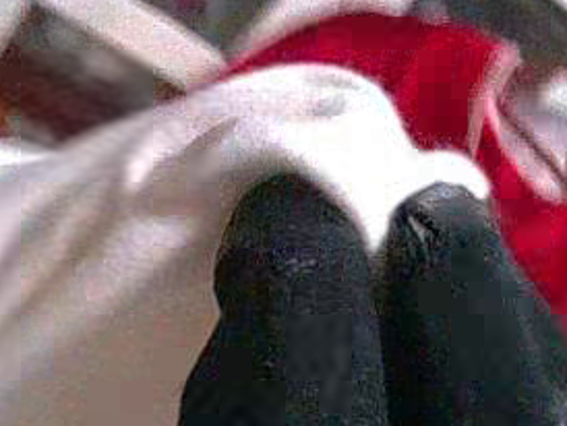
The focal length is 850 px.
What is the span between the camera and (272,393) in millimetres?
61

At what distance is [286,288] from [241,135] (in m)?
0.029

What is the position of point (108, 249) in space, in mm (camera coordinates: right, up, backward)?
(-22, -4, -104)

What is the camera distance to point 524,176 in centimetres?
55.3

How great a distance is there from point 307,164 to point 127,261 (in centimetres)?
3.0

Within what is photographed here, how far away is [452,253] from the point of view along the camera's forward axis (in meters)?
0.075

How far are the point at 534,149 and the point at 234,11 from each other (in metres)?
0.547

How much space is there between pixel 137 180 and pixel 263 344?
4.4 cm

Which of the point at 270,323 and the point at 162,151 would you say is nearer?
the point at 270,323

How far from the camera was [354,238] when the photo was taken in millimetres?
77

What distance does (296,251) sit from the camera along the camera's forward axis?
0.071 metres

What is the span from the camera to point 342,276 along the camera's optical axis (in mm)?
70

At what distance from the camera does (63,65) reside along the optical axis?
1029mm

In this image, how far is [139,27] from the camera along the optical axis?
1.003 metres

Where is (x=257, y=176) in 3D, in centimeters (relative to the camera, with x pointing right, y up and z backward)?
(-0.3, 0.4, -9.0)
